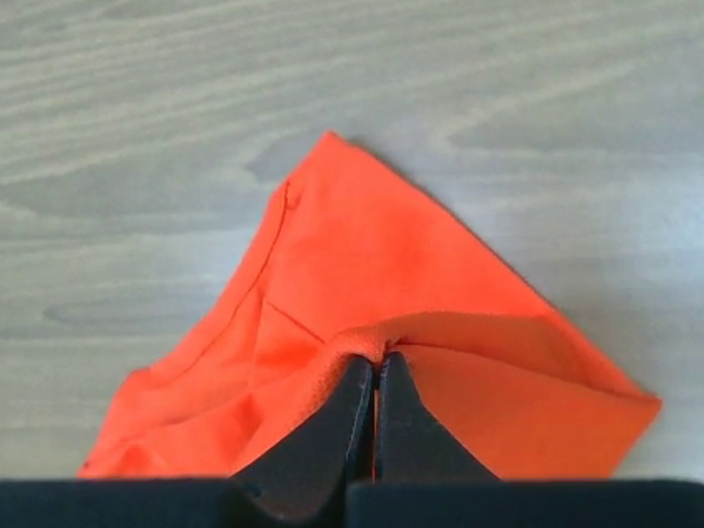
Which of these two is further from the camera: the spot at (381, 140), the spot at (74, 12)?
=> spot at (74, 12)
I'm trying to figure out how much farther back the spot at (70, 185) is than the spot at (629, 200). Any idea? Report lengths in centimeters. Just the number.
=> 10.9
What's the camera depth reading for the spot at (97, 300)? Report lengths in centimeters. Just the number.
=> 38.4
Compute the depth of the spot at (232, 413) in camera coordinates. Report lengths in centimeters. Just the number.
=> 34.5
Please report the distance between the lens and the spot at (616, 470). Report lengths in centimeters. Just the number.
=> 28.3
